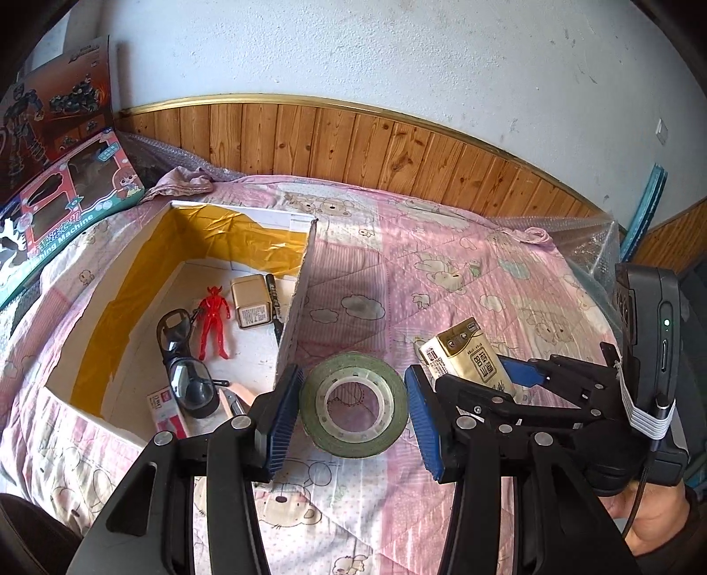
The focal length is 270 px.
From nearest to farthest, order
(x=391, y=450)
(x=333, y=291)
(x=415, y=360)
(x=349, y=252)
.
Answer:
(x=391, y=450), (x=415, y=360), (x=333, y=291), (x=349, y=252)

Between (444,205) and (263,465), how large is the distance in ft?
2.488

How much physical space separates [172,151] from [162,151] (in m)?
0.034

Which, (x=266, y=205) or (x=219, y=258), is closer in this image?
(x=219, y=258)

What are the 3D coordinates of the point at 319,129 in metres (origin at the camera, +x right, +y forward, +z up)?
(-0.080, 0.548, 0.402)

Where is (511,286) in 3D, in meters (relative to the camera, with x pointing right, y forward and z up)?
(0.352, 0.534, 0.030)

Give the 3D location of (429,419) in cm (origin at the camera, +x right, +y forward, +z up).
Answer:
(2.4, 7.8, -3.8)

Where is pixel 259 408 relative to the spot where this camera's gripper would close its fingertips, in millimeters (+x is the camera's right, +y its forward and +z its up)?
(-31, -49, -1)

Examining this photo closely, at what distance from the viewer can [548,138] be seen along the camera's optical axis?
50.7 cm

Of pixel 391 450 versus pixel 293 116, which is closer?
pixel 391 450

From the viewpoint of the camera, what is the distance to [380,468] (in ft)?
0.831

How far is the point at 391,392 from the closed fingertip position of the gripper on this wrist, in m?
0.024

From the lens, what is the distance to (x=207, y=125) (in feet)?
1.666

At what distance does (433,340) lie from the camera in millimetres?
172

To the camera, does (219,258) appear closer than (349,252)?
Yes

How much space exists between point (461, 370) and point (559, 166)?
0.808 metres

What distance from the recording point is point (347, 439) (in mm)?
106

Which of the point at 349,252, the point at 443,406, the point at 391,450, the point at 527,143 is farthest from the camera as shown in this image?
the point at 527,143

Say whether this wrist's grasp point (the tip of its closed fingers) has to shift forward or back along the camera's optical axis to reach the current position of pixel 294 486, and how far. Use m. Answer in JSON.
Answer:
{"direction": "forward", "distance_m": 0.095}

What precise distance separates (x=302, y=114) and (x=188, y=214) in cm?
38.2

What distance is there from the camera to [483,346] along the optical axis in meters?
0.184

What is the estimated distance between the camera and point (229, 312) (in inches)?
13.35

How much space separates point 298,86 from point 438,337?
2.031 ft

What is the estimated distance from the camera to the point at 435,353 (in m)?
0.172

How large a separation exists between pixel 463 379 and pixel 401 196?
611mm

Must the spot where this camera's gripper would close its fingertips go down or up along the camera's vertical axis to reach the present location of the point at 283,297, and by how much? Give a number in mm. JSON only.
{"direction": "up", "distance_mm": 39}

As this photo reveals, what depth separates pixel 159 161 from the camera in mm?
525
